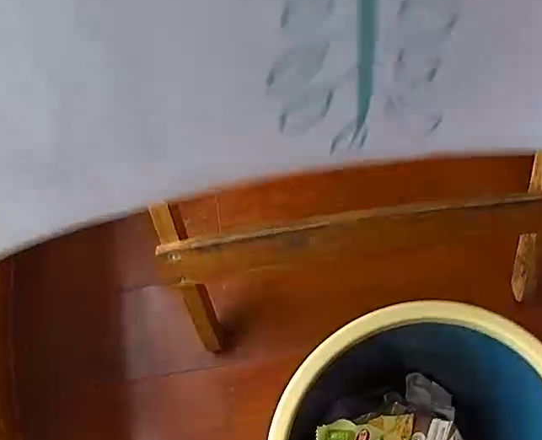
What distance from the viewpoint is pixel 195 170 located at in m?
0.131

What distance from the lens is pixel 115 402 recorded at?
70.2 cm

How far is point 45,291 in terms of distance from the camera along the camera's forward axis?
2.568ft

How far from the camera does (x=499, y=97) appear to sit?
112 mm

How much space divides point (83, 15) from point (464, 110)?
0.284ft

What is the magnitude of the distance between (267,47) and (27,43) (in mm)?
44

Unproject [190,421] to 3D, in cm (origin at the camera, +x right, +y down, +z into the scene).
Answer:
(-11.7, 27.0, 67.8)

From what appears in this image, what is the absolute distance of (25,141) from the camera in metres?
0.107

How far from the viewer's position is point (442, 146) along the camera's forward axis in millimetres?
132

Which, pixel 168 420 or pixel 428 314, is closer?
pixel 428 314

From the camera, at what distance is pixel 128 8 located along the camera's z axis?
0.268ft

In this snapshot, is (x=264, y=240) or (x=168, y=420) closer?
(x=264, y=240)

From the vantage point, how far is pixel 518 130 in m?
0.126

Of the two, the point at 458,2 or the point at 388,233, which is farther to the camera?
the point at 388,233

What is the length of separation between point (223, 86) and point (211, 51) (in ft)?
0.035

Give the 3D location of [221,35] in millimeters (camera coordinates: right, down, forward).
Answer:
(-10, -34, 91)

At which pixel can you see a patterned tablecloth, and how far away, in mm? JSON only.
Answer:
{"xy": [89, 12], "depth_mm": 80}

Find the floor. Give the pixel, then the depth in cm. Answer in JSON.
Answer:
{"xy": [74, 383], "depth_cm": 72.0}

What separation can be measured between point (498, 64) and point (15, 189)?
116mm
